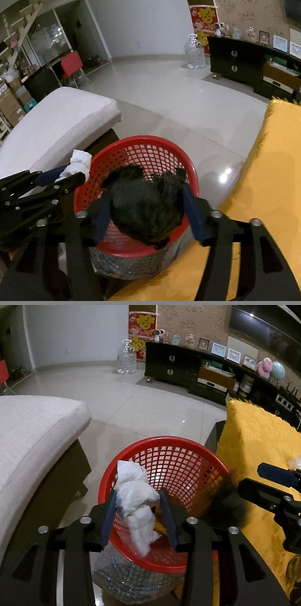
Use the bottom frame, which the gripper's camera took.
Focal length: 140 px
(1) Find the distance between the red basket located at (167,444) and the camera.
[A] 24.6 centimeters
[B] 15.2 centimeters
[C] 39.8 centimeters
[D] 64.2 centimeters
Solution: [A] 24.6 centimeters
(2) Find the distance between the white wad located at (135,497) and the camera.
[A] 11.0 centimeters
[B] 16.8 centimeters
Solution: [A] 11.0 centimeters
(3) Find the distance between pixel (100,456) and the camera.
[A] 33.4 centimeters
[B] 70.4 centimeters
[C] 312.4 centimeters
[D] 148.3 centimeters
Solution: [B] 70.4 centimeters
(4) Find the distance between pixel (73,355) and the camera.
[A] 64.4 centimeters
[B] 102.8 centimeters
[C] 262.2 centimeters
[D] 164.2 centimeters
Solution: [D] 164.2 centimeters
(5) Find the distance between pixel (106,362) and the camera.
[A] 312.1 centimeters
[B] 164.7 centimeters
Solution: [B] 164.7 centimeters
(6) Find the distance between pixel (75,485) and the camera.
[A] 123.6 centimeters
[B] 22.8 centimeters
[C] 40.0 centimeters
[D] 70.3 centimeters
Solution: [C] 40.0 centimeters
